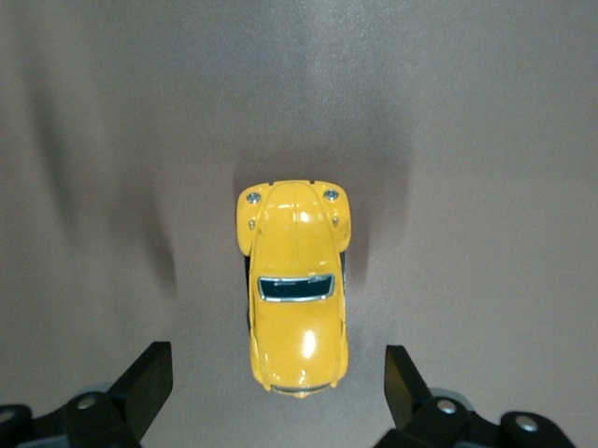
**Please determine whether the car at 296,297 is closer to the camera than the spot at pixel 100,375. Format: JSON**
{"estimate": true}

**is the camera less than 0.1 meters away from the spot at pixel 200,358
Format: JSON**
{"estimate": false}

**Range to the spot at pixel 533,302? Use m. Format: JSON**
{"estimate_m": 0.192}

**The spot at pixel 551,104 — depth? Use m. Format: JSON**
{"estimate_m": 0.161}

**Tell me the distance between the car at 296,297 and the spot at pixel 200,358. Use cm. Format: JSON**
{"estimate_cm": 8.5}

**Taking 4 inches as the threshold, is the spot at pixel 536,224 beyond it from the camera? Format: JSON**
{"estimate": true}

